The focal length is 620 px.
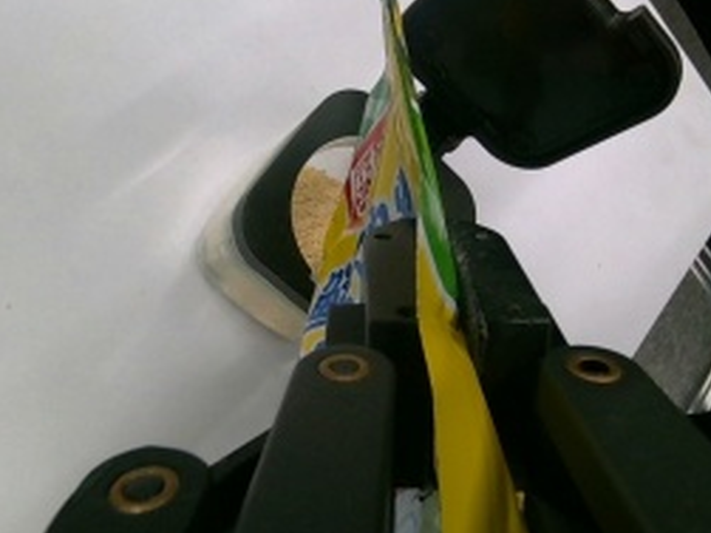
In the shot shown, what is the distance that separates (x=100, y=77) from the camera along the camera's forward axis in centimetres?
25.7

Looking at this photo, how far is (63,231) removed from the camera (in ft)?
0.81

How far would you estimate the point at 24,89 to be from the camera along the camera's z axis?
0.24 metres

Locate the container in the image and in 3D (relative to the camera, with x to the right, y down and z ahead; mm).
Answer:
(256,242), at (-31, -8, 196)

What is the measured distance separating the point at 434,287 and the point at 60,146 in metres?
0.21

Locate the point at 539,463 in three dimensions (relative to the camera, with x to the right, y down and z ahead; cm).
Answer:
(2.3, 2.5, 7.7)

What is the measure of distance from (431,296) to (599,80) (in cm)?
12.6

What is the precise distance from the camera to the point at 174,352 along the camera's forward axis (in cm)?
25.9

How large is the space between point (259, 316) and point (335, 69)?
12.9cm

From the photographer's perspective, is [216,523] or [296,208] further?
[296,208]

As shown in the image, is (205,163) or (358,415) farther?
(205,163)

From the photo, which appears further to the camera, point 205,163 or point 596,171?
point 596,171

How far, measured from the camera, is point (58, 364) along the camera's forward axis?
0.789ft

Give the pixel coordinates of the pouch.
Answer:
(392, 163)

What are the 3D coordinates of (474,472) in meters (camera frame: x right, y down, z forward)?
(0.014, 0.024, 0.071)

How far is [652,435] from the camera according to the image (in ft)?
0.21

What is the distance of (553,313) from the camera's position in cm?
34.7

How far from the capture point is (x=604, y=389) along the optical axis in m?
0.07

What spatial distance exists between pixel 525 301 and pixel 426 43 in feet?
0.47
